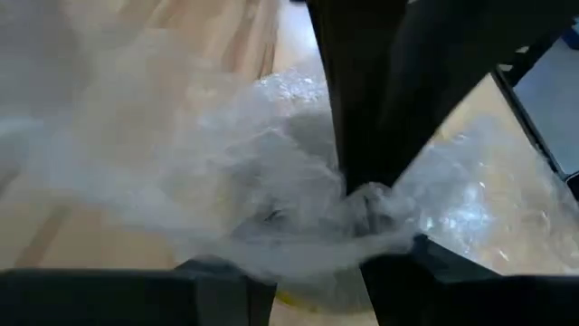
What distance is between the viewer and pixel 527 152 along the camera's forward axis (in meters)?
0.299

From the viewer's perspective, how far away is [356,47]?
2.90 inches

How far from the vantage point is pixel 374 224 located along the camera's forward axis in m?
0.086

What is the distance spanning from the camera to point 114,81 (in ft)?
0.916

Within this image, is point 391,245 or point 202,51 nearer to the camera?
point 391,245

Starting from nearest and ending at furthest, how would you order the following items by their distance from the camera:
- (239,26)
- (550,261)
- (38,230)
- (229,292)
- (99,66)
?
1. (229,292)
2. (38,230)
3. (550,261)
4. (99,66)
5. (239,26)

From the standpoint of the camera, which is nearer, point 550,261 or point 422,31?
point 422,31

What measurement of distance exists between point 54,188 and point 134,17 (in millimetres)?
241

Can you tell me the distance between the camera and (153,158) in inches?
9.20

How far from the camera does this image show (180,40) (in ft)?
1.094

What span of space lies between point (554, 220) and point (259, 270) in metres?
0.300

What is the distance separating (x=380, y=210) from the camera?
0.296 feet

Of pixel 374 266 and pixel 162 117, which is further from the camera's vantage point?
pixel 162 117

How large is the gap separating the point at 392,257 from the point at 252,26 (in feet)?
1.208

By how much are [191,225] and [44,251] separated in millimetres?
88

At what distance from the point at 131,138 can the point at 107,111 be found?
4.1 centimetres

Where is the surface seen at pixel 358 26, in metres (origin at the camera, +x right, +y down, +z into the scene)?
(0.016, -0.034, 0.071)

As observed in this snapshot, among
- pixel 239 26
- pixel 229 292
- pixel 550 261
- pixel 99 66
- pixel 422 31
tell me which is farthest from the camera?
pixel 239 26

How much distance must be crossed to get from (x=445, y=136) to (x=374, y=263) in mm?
258

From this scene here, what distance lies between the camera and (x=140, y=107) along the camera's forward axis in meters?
0.265

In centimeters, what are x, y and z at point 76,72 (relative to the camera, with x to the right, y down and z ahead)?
(-19.6, -8.5, 26.4)

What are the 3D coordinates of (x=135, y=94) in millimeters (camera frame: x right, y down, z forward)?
(-147, -67, 273)

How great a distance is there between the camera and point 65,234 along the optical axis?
19.0cm
